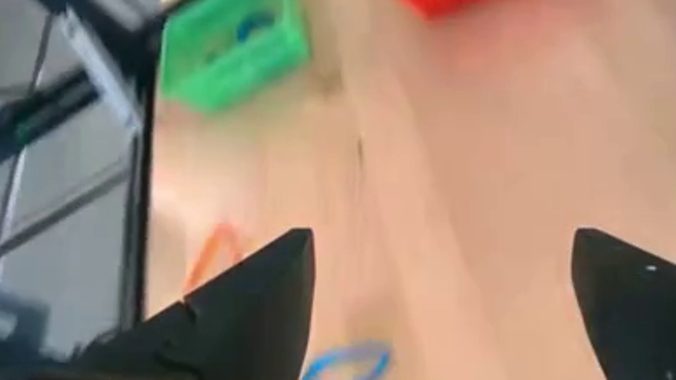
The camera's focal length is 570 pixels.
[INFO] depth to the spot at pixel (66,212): 229.2 cm
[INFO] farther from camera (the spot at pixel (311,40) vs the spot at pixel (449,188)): the spot at pixel (311,40)
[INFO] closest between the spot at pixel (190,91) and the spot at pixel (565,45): the spot at pixel (565,45)
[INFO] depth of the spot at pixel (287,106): 53.4 cm
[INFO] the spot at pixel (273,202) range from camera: 48.5 cm
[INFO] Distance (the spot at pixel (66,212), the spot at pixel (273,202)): 205.9 cm
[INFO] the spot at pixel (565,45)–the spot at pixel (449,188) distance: 13.7 cm
